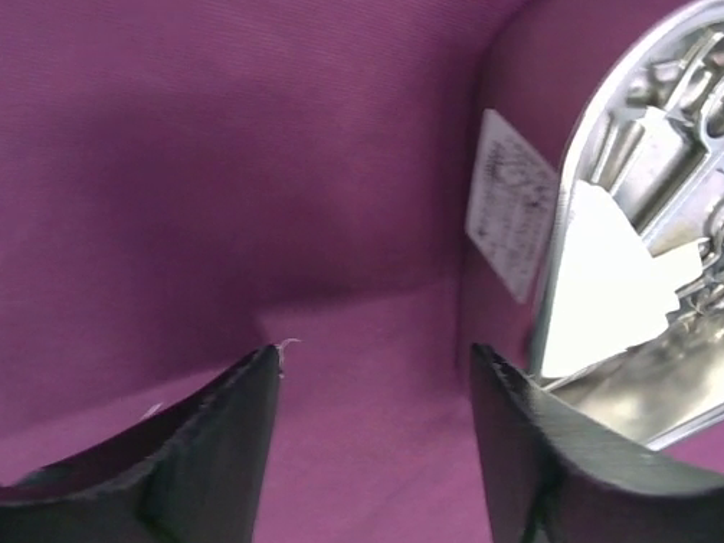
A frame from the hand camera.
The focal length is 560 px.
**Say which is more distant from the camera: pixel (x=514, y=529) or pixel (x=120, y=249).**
pixel (x=120, y=249)

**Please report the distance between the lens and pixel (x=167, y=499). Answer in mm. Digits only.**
77

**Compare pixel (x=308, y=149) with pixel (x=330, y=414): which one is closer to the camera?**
pixel (x=308, y=149)

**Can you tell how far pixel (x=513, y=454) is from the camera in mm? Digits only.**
97

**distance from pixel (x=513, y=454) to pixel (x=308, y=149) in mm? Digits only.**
78

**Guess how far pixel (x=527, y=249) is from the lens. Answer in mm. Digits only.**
127

